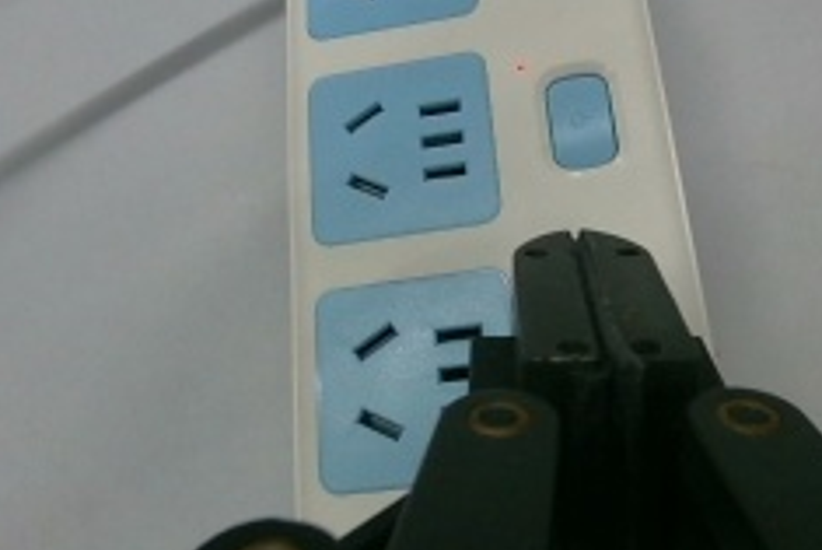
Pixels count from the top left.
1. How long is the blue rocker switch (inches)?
0.7
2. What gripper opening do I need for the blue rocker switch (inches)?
0.4
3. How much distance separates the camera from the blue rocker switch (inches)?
5.4
